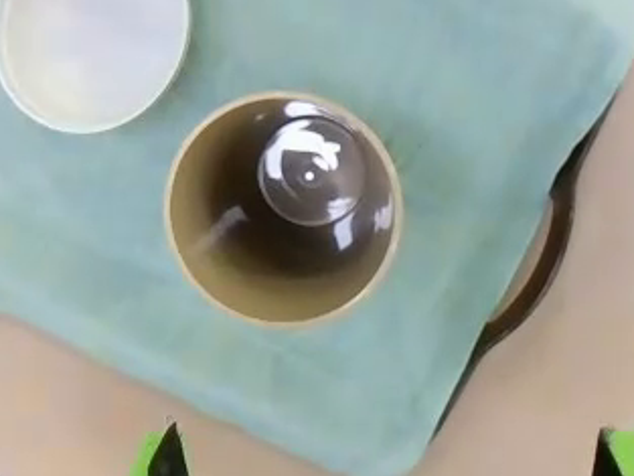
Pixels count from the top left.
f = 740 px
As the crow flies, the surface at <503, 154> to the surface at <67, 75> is 9.8 inches.
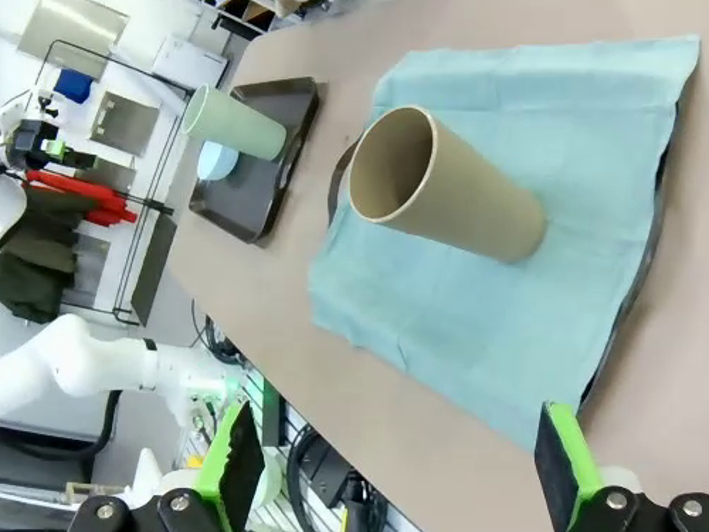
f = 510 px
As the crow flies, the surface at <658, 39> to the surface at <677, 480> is 14.3 inches.
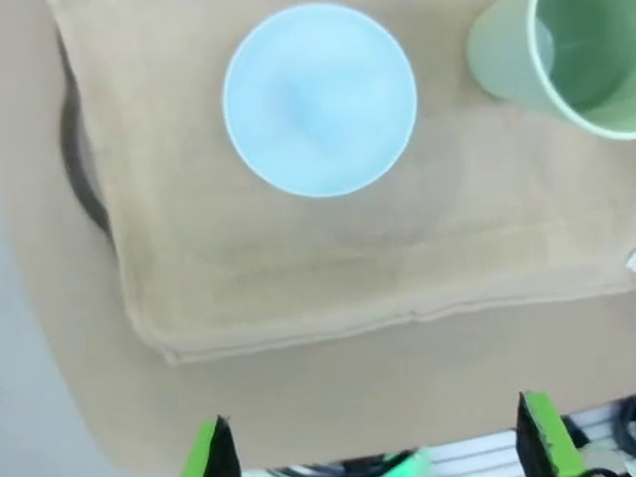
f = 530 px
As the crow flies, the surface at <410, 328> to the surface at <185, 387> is 7.5 inches.
